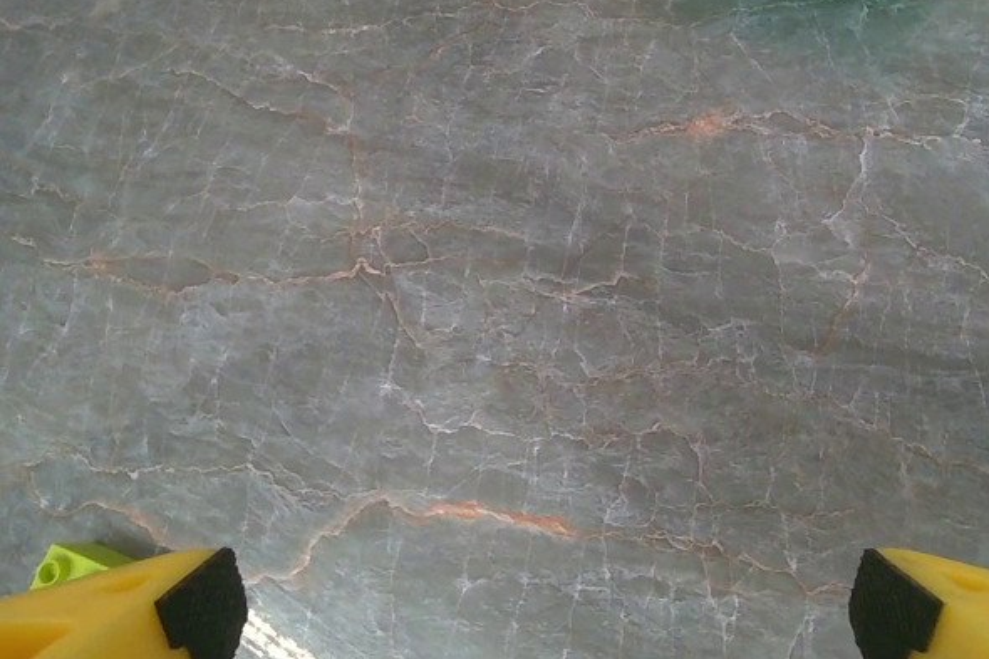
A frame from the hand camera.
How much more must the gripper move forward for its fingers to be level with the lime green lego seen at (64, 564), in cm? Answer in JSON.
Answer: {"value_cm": 10.4}
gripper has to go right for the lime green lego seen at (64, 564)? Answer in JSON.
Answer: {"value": false}
